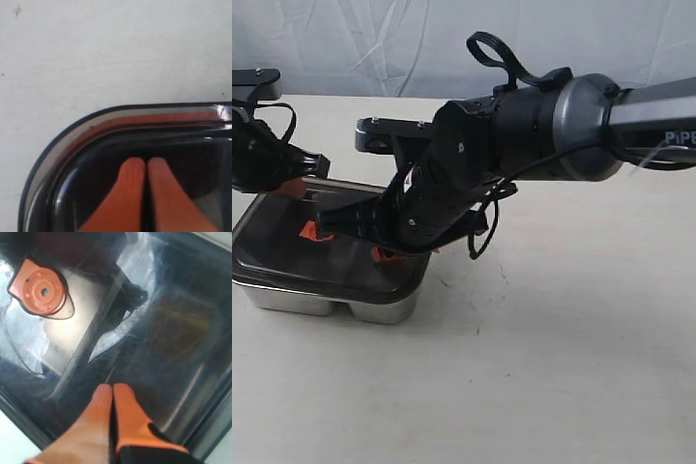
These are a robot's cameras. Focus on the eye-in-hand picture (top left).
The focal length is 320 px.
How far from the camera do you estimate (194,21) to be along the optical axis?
17.2 centimetres

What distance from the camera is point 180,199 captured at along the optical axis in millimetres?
89

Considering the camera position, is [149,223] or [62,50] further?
[62,50]

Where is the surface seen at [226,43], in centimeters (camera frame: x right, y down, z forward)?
(6.2, -4.0, 17.4)

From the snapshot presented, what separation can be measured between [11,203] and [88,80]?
0.228 feet

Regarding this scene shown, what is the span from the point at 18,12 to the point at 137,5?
0.196 ft

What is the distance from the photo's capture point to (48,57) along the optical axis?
0.163 meters

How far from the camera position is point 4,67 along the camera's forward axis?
16.1 centimetres

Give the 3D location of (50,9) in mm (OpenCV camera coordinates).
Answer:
(-33, -53, 163)

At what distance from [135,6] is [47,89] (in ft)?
0.205

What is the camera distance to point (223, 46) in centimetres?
17.4

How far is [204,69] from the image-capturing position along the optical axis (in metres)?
0.173

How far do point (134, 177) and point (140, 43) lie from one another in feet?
0.289

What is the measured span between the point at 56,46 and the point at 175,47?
0.203 ft

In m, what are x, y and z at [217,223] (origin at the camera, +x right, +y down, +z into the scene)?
(0.047, 0.050, 0.151)

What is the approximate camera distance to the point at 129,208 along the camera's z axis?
0.281 feet

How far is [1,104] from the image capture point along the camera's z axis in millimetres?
162

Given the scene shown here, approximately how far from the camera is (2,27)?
16.1 cm

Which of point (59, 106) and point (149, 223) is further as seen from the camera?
point (59, 106)

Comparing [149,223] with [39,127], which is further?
[39,127]
